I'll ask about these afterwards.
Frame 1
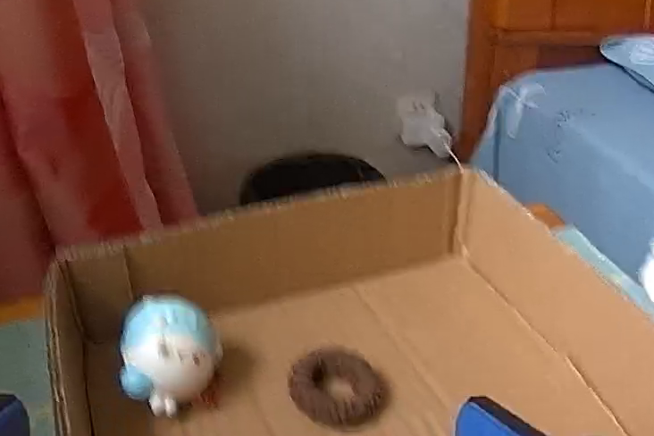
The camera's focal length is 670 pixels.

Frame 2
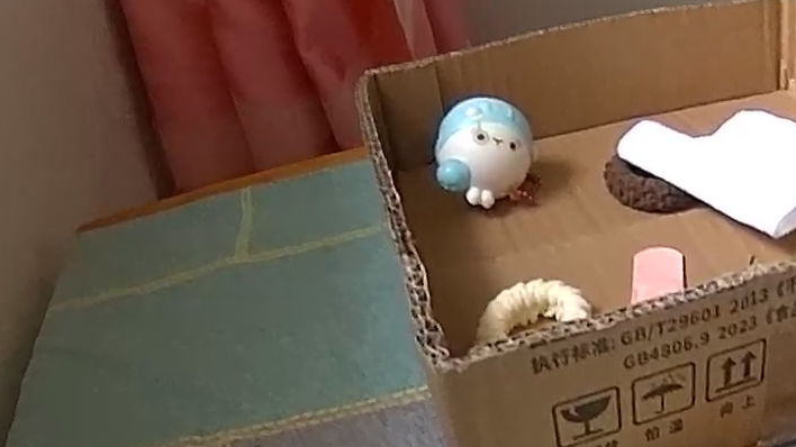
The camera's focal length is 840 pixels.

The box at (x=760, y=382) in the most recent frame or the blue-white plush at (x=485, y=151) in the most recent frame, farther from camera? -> The blue-white plush, by depth.
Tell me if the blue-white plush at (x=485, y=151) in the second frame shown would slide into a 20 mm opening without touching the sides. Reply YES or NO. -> NO.
